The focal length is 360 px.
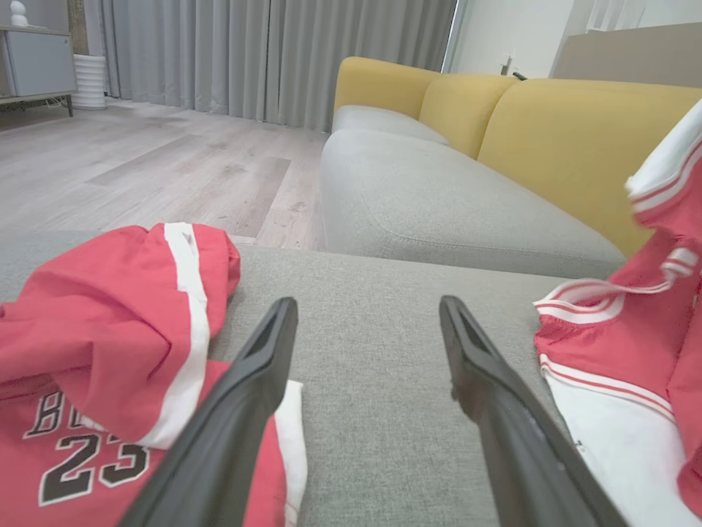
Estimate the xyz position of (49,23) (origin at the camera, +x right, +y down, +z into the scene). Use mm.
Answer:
(-2067, -1651, 2460)

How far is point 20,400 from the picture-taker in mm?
147

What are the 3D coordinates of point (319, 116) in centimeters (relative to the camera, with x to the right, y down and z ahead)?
(-30.1, -141.4, 349.6)

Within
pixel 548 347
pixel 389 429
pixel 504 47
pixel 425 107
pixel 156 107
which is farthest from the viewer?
pixel 156 107

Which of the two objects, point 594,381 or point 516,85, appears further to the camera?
point 516,85

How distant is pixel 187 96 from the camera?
10.996ft

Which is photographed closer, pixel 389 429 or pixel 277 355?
pixel 277 355

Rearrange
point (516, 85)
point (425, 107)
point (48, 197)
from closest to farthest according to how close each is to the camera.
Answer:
point (48, 197) < point (516, 85) < point (425, 107)

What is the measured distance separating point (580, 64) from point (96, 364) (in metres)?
1.894

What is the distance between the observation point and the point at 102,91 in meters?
2.672

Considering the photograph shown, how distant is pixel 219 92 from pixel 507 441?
3865 millimetres

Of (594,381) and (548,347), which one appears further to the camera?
(548,347)

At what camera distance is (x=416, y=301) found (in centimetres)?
31.4

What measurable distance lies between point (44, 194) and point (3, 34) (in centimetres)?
121.1

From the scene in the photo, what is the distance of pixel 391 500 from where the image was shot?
0.518ft

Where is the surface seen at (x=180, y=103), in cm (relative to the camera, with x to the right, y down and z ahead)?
(-156.4, -147.4, 337.7)

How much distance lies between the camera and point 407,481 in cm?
16.6

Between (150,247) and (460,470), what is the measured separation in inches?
9.67

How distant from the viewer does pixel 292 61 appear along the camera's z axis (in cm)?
328.2

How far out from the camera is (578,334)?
0.279 m

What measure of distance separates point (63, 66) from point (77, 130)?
48.9 cm

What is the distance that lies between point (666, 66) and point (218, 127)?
275.4 centimetres

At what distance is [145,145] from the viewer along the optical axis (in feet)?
6.776
